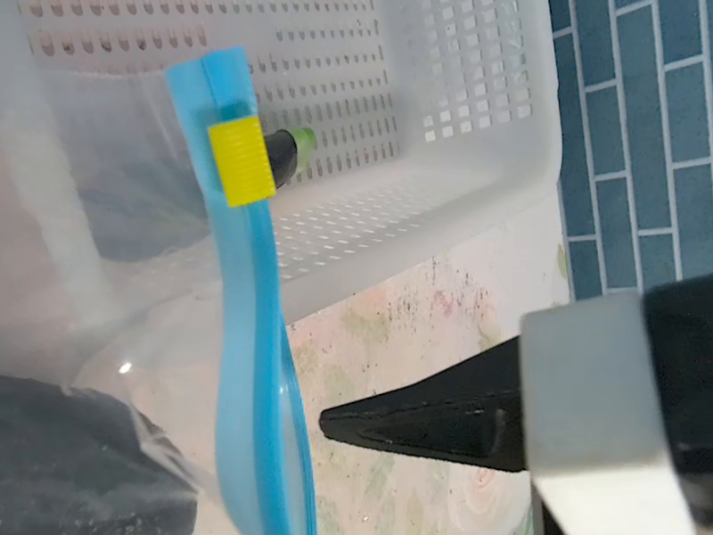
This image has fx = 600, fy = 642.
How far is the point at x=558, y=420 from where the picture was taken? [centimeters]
8.2 centimeters.
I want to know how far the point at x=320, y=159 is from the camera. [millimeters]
407 millimeters.
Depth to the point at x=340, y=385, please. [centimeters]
40.9 centimeters.
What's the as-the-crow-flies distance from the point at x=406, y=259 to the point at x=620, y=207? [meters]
0.469 meters.
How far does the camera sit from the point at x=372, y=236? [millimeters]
321 millimeters.
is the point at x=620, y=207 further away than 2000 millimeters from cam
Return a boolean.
False
